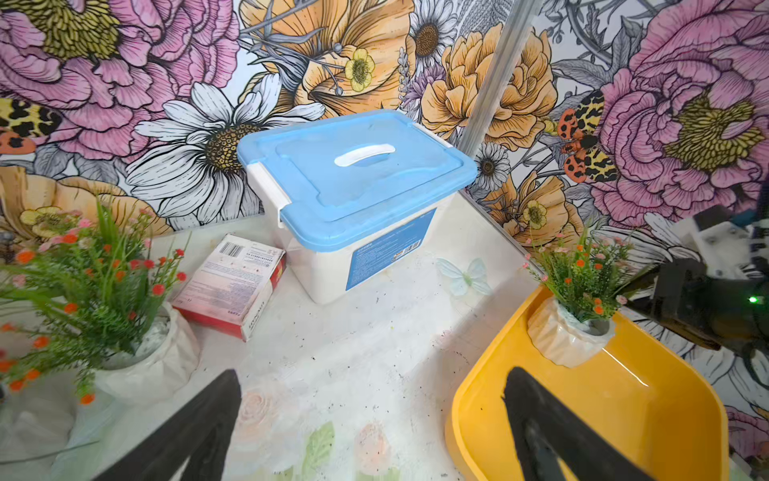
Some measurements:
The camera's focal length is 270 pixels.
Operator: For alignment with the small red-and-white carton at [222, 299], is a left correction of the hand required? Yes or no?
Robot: yes
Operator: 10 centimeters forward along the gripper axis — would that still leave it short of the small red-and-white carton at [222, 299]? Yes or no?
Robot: yes
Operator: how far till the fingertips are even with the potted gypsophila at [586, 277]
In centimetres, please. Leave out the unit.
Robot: 25.3
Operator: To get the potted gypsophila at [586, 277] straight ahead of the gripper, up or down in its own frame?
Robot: down
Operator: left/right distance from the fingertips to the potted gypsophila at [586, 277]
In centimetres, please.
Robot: right by 30.0
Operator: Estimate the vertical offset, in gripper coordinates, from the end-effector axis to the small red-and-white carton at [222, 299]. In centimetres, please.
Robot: down by 15.7
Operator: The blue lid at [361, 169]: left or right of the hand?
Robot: left
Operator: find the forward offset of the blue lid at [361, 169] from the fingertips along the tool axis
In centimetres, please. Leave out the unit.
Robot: 33.0
